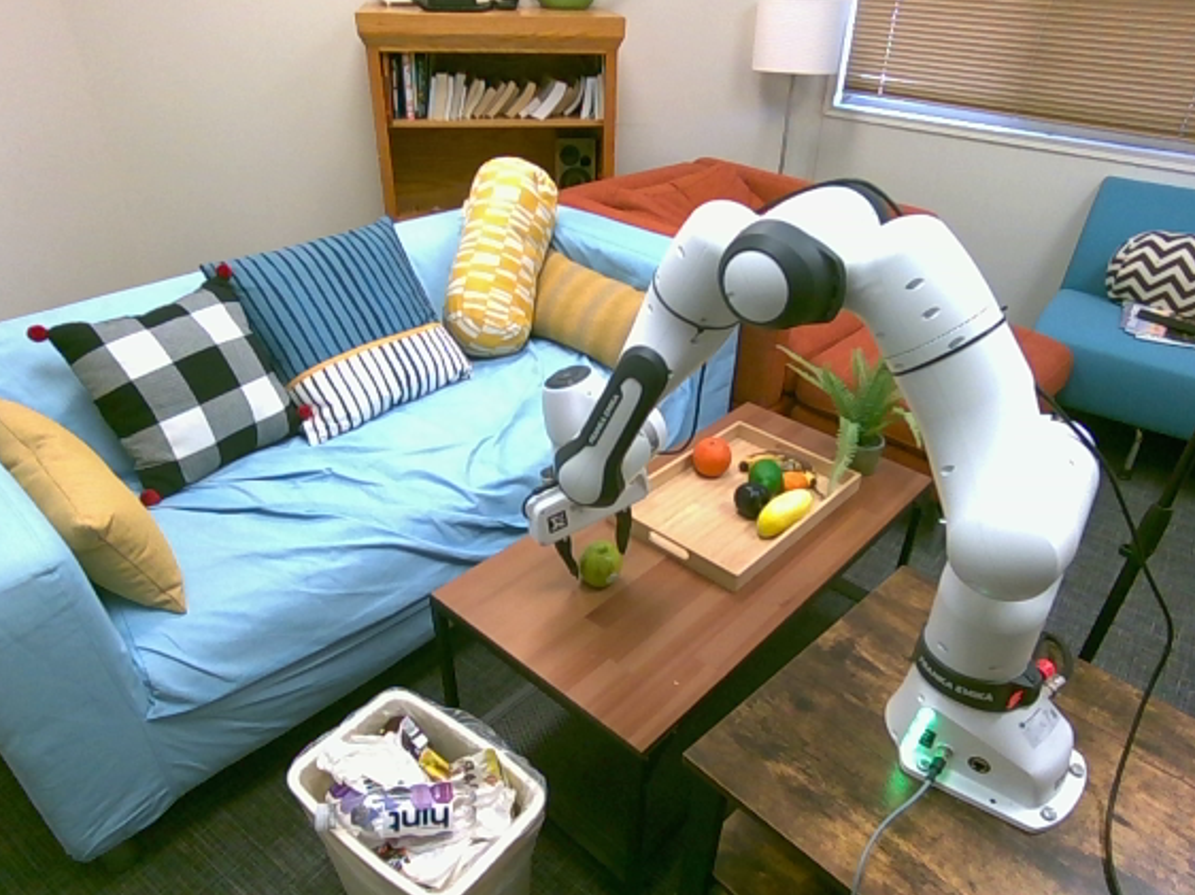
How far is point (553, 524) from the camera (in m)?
1.253
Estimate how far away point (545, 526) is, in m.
1.246
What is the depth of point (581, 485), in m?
1.076
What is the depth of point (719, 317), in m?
0.928
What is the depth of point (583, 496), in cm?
108.6
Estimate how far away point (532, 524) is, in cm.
124.7
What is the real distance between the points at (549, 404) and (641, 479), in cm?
21.8
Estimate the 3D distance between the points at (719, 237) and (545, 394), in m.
0.367
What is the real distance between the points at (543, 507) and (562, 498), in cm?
3.2
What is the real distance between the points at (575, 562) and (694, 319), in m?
0.510
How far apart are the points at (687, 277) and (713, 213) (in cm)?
6.9
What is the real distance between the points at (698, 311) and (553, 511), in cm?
42.6
